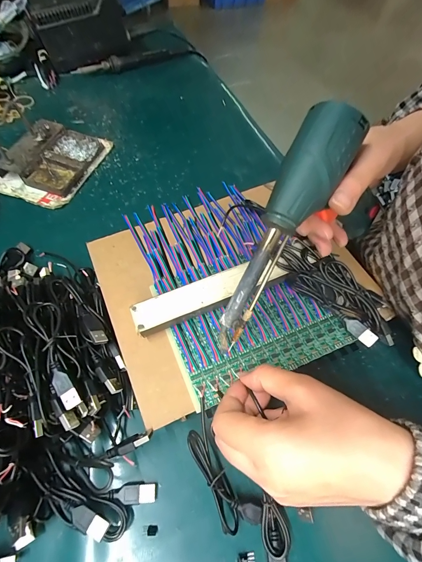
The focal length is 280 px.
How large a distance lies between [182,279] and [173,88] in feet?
1.366

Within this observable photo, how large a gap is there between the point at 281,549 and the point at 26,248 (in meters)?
0.390

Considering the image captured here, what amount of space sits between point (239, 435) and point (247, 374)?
2.26 inches

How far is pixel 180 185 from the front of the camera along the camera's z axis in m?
0.405

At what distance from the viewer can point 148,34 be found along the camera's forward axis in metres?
0.531

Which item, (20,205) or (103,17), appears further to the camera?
(103,17)

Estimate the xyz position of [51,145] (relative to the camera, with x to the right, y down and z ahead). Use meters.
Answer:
(-0.232, -0.195, 0.412)

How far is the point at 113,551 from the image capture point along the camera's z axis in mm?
204

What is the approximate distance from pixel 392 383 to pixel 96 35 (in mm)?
691

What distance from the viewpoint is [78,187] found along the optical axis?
1.298 feet

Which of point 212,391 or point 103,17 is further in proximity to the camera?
point 103,17

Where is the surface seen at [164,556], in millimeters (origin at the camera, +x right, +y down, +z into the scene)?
(-36, 213, 200)

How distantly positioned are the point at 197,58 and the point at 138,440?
65.7 cm

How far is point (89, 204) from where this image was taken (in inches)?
15.04

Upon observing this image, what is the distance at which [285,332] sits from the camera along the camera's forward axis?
0.260m

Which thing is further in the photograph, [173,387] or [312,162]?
[173,387]

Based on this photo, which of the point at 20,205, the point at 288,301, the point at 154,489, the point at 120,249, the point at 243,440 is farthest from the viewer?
the point at 20,205

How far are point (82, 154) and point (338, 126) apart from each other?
1.177 ft

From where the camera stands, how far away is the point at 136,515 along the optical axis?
0.703ft

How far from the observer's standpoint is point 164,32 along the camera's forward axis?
54.3cm

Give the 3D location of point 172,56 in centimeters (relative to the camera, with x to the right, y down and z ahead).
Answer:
(-7.5, -42.8, 56.0)

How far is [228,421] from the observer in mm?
181

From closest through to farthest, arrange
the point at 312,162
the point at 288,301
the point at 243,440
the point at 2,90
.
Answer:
the point at 243,440 → the point at 312,162 → the point at 288,301 → the point at 2,90
